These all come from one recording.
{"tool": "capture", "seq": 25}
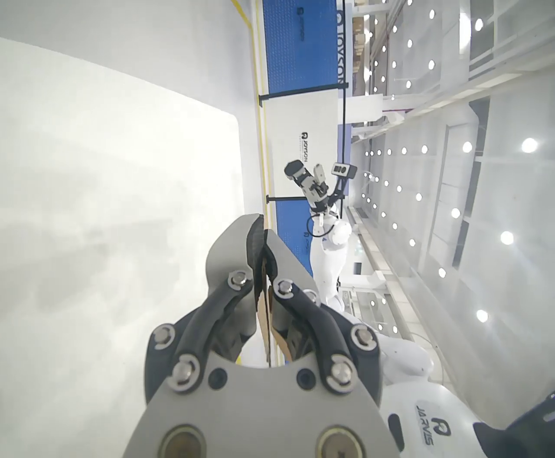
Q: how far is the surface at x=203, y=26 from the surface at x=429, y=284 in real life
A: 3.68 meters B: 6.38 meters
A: B
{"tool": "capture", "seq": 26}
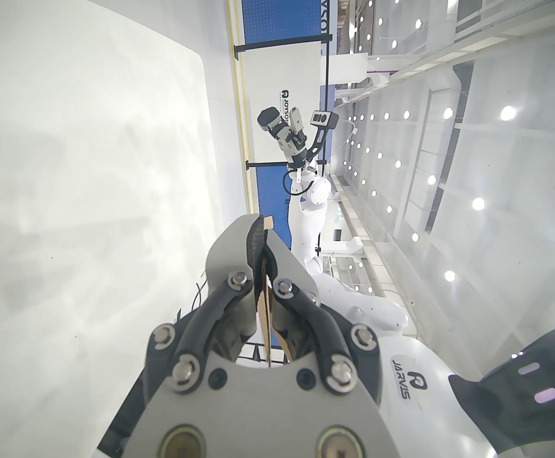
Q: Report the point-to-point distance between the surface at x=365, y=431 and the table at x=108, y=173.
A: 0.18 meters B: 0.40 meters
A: B
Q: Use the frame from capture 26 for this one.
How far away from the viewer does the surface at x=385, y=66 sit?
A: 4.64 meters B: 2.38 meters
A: A
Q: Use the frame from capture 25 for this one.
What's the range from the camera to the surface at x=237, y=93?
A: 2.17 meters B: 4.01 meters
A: A
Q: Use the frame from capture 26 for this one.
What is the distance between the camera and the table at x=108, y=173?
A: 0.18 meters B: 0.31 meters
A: B
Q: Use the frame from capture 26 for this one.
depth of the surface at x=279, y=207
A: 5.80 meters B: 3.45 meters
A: B
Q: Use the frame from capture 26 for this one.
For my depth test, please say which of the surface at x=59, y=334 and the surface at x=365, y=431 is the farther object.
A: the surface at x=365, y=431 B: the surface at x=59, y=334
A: B
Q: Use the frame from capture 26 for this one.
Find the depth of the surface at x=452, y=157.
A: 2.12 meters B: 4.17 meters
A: B
